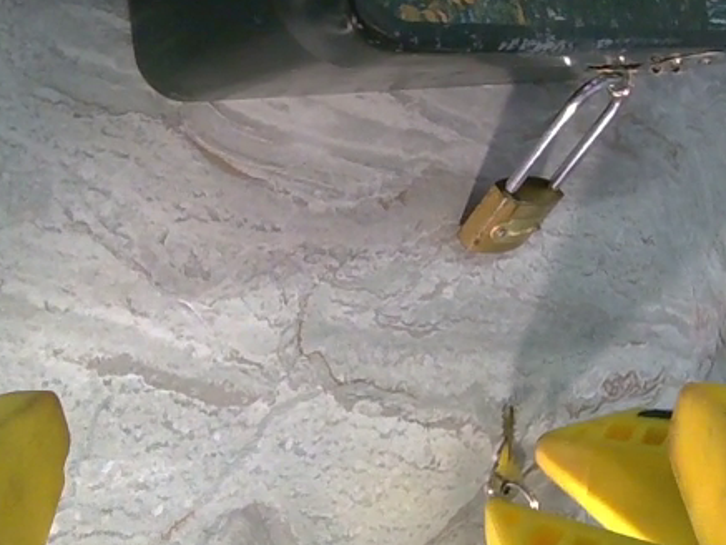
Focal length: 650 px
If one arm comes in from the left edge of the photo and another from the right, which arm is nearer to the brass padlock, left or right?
right
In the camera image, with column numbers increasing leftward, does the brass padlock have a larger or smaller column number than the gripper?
smaller
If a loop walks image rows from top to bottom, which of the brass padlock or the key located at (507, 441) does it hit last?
the key
